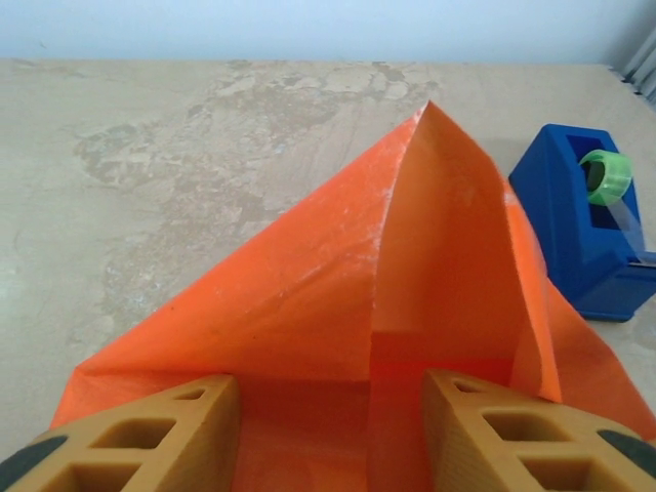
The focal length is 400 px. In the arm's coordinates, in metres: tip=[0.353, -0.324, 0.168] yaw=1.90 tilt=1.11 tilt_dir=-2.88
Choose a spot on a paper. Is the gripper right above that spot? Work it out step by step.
Paper: pixel (309, 297)
Going straight down, the gripper lands at: (327, 389)
Gap right in the picture ≈ -0.008 m
Gap up in the picture ≈ 0.010 m
Picture right, in the arm's axes = (cos(yaw), sin(yaw)) = (cos(1.90), sin(1.90)) = (-0.323, 0.946)
Picture up, in the arm's axes = (-sin(yaw), cos(yaw)) = (-0.946, -0.323)
Move = gap right · picture right + gap up · picture up = -0.008 · (-0.323, 0.946) + 0.010 · (-0.946, -0.323) = (-0.007, -0.011) m
Goal = tip + move = (0.353, -0.324) + (-0.007, -0.011) = (0.346, -0.335) m
Distance to move = √((-0.007)² + (-0.011)²) = 0.013 m
Lined up (within 0.02 m)? 0.013 < 0.02, so yes
